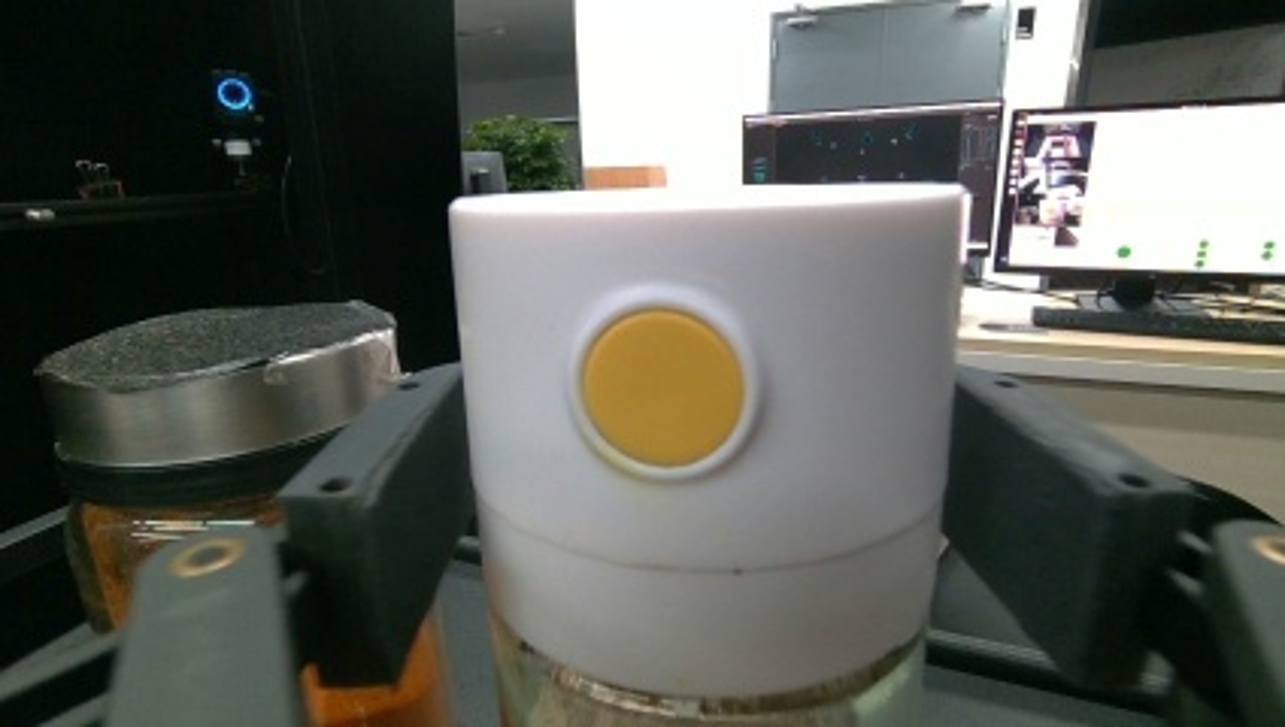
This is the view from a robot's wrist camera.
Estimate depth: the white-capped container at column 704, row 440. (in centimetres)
Close to 6.2 centimetres.
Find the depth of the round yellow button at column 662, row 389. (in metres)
Close to 0.061 metres.
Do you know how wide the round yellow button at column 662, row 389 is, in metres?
0.015 metres
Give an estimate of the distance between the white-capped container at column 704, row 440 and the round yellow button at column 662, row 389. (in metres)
Roughly 0.006 metres in a straight line.
